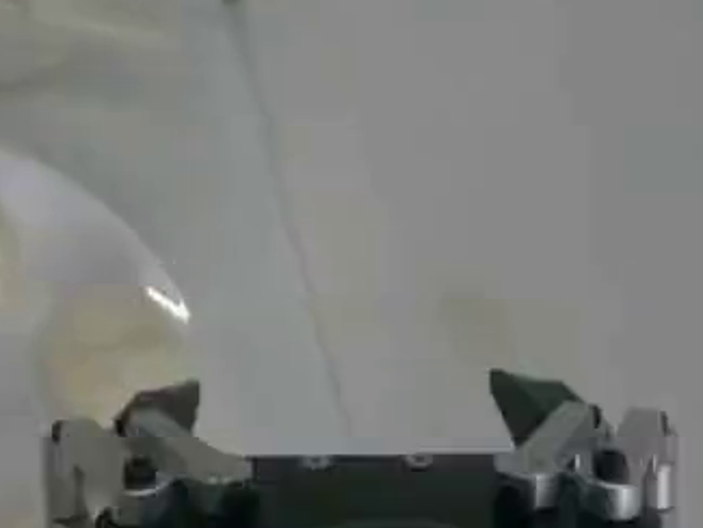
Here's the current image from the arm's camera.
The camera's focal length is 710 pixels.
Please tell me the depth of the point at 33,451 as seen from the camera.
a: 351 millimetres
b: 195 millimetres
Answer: a
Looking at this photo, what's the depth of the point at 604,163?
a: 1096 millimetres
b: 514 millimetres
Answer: b
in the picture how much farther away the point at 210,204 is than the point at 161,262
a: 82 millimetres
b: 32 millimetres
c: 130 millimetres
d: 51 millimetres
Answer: a
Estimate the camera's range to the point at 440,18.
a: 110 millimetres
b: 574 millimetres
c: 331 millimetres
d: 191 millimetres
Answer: b
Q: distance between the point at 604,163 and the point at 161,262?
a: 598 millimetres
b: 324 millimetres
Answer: b
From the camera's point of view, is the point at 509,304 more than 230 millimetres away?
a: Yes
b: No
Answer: a
